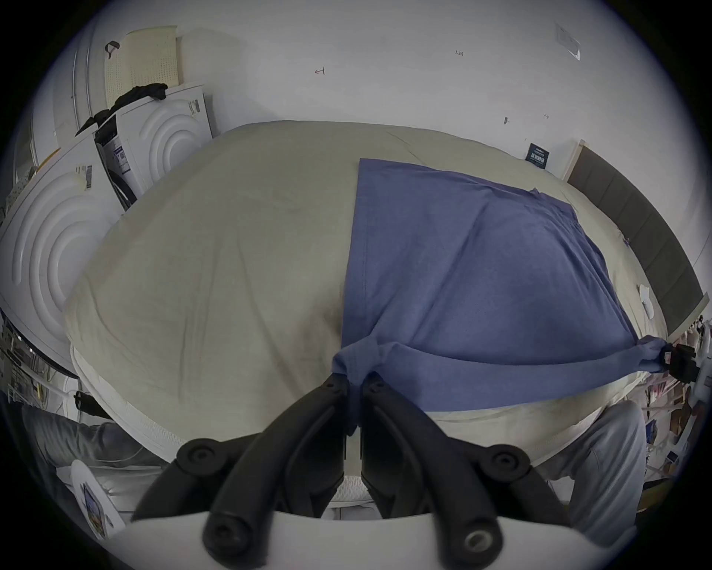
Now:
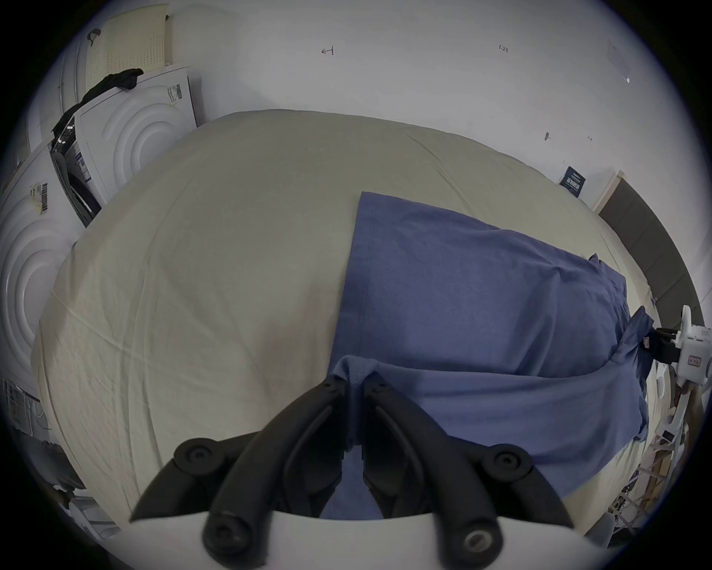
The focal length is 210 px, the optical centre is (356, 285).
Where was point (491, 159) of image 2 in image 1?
[454, 143]
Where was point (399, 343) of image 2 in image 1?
[389, 205]
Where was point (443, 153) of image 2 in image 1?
[414, 141]
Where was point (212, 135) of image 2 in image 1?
[237, 139]
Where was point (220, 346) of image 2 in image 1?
[297, 214]
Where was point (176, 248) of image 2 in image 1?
[251, 188]
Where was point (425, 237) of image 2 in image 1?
[398, 175]
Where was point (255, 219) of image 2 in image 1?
[302, 173]
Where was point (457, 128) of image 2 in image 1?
[428, 125]
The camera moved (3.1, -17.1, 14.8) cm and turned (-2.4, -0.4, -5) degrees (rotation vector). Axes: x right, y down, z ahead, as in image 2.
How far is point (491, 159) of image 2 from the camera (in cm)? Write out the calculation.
Match in image 1: (454, 143)
Lens distortion: too large to triangulate
Estimated depth ≈ 47.8 cm
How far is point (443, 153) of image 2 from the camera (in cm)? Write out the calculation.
Match in image 1: (414, 141)
Lens distortion: too large to triangulate
Estimated depth ≈ 40.6 cm
